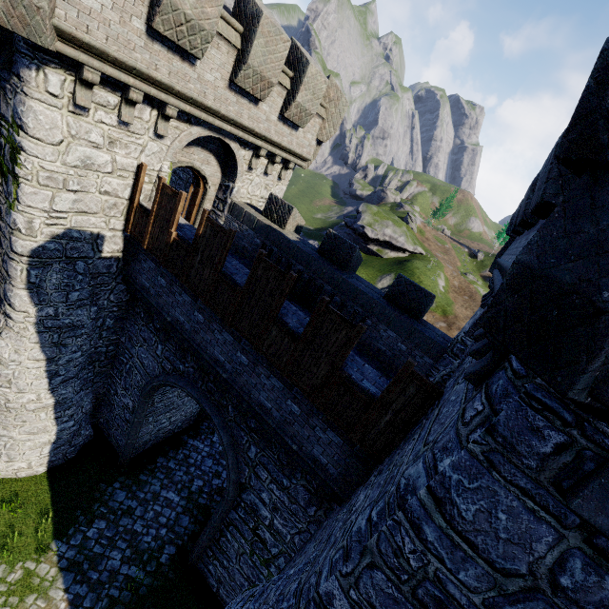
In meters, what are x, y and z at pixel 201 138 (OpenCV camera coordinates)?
(-3.63, -5.83, 10.70)

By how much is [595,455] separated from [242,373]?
278 inches

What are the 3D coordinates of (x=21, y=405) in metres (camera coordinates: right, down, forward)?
(-9.45, 3.38, 10.16)

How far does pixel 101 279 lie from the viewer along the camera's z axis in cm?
1017

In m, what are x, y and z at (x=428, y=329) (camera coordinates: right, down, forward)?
(3.90, 0.79, 9.57)

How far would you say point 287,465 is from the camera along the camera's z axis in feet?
27.1

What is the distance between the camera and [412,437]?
16.7 feet

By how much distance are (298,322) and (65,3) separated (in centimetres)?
772

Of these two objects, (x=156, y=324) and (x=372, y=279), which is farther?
(x=372, y=279)

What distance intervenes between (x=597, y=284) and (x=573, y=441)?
1.37 meters

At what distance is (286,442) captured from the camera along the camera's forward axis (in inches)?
300

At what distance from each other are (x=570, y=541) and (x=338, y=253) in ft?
30.3

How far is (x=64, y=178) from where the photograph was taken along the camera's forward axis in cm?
776

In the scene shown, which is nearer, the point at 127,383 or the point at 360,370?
the point at 360,370

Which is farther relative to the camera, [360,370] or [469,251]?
[469,251]

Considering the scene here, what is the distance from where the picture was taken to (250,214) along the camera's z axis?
39.0 feet

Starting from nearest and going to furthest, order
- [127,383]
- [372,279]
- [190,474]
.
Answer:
1. [127,383]
2. [190,474]
3. [372,279]

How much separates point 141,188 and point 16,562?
1242 cm

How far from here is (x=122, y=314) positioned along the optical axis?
1169 centimetres

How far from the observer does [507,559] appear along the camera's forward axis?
281 cm

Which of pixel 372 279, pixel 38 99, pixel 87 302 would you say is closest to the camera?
pixel 38 99

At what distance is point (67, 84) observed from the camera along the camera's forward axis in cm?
678

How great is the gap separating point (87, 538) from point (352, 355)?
11950 mm
